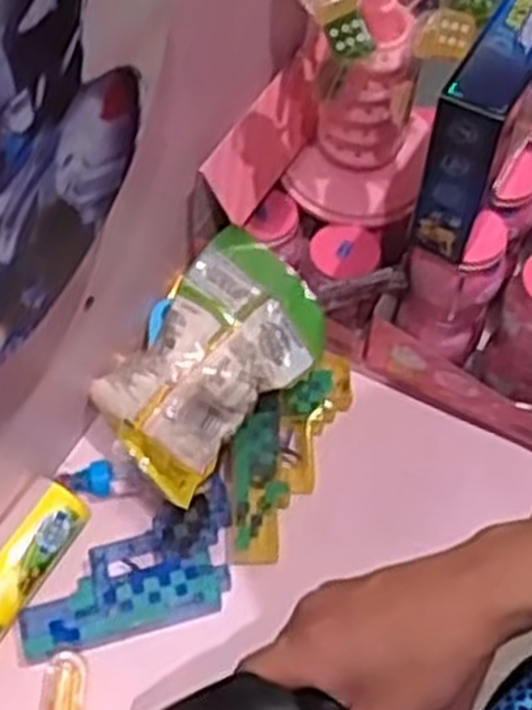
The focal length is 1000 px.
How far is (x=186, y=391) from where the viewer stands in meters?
0.698

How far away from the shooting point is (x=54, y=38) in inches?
16.54

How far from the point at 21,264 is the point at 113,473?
30.3 cm

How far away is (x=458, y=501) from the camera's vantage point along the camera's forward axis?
0.775 meters

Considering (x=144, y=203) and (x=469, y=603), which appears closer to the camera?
(x=469, y=603)

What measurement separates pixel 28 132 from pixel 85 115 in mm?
46

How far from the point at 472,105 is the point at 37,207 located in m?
0.251

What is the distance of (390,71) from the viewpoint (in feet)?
2.237

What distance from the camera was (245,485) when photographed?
0.737m

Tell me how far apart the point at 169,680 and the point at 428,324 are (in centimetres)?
30.8

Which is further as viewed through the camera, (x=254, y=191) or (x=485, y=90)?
(x=254, y=191)

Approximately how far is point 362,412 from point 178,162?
9.36 inches

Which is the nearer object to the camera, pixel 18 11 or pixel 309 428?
pixel 18 11

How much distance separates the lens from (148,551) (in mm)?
720

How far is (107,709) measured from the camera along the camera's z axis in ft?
2.184

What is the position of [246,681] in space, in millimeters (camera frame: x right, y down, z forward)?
(-9, 155, 491)

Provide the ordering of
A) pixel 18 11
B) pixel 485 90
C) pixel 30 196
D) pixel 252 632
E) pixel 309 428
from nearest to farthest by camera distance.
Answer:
pixel 18 11, pixel 30 196, pixel 485 90, pixel 252 632, pixel 309 428

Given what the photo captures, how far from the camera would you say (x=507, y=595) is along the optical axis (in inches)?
18.85

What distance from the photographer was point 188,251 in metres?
0.796

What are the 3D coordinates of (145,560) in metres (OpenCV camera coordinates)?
(-0.085, 0.144, 0.722)

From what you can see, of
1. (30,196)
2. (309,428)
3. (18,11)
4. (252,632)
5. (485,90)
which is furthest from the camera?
(309,428)

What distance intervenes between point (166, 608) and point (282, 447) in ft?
0.471

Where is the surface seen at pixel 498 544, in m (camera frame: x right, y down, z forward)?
(0.113, 0.091, 0.495)
